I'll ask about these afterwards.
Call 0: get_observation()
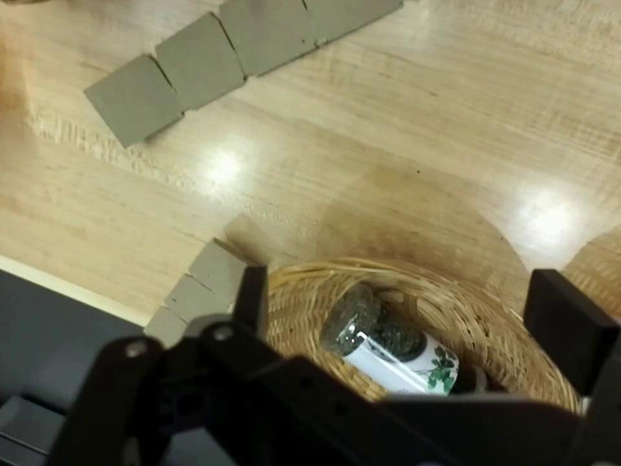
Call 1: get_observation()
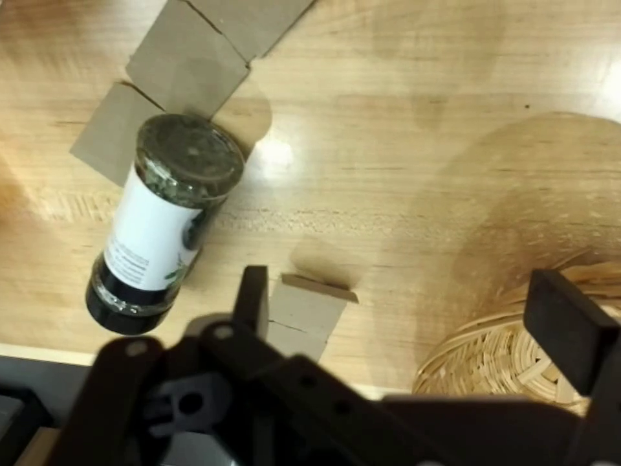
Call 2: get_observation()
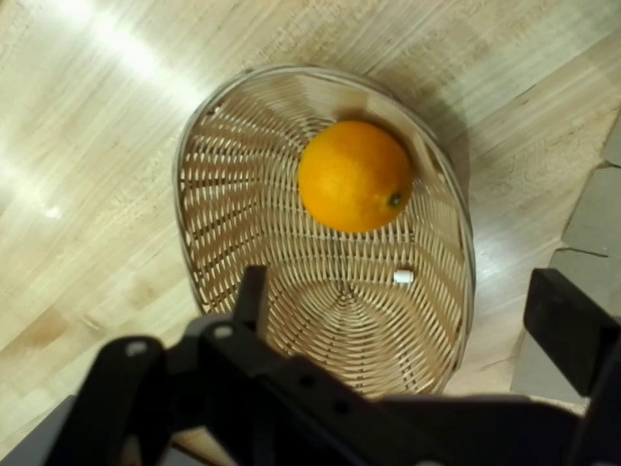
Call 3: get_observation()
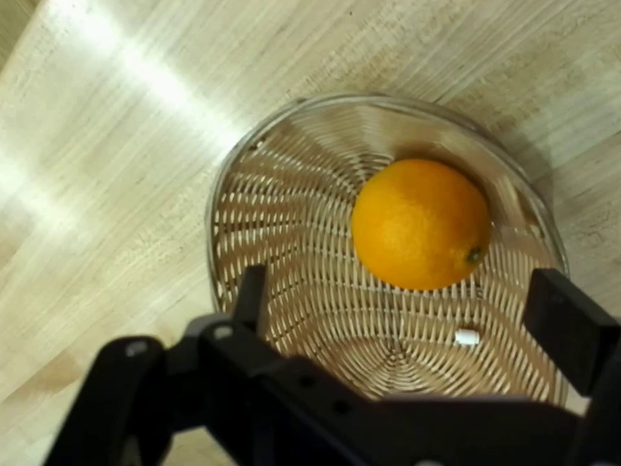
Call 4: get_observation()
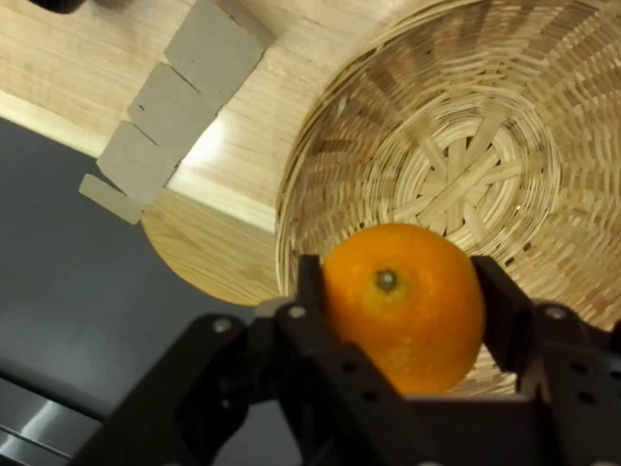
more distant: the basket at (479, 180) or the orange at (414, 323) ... the basket
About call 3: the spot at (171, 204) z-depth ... 293 mm
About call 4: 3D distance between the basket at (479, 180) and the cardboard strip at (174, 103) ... 183 mm
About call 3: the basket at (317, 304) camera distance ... 271 mm
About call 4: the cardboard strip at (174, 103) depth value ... 283 mm
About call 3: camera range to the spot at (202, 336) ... 111 mm
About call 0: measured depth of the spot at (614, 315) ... 305 mm
